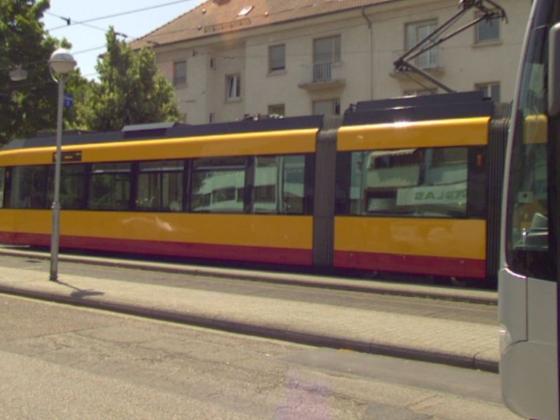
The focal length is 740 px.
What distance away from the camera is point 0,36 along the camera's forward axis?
29.5m

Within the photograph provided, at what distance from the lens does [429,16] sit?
3174 centimetres

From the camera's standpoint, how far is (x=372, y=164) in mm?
16799

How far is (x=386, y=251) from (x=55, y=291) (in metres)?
6.36

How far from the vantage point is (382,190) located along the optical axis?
16782 millimetres

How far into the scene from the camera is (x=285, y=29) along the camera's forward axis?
35543 mm

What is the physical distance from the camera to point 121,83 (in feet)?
82.6

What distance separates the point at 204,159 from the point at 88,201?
13.4 feet

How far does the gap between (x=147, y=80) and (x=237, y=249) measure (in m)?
12.0

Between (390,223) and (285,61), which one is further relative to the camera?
(285,61)

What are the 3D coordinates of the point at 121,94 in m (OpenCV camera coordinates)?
(-5.46, -3.88, 24.78)

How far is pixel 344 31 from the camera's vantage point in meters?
34.0

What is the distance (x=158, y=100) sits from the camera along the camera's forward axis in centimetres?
2726

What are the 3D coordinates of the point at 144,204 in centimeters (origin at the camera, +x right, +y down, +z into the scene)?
(-384, -16, 2069)

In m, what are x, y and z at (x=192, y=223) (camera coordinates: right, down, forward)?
(-2.00, 0.29, 16.68)

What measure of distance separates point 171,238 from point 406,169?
550cm

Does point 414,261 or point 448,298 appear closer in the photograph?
point 448,298

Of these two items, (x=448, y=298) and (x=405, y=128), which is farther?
(x=405, y=128)

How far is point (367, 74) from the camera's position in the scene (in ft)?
109

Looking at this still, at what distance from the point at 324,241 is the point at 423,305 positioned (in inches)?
153

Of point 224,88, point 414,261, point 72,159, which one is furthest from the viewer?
point 224,88

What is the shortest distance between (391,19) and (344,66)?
2.88 m

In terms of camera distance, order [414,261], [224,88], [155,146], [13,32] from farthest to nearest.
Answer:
1. [224,88]
2. [13,32]
3. [155,146]
4. [414,261]
